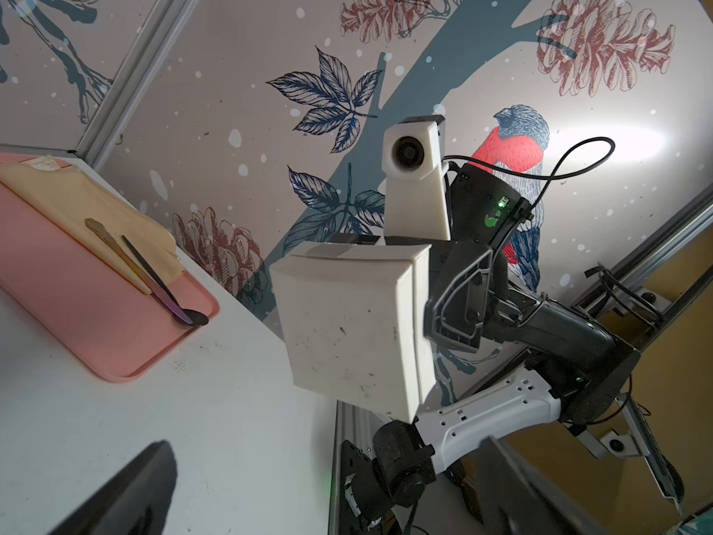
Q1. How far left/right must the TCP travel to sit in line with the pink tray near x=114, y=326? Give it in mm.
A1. Looks like 273 mm left.

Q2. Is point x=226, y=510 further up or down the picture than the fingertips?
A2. In the picture, point x=226, y=510 appears further down.

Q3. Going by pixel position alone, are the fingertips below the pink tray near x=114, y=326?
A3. Yes.

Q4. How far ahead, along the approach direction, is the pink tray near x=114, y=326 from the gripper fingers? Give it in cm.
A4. 28.2 cm more.

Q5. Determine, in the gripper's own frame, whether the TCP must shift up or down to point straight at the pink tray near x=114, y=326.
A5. Go down.

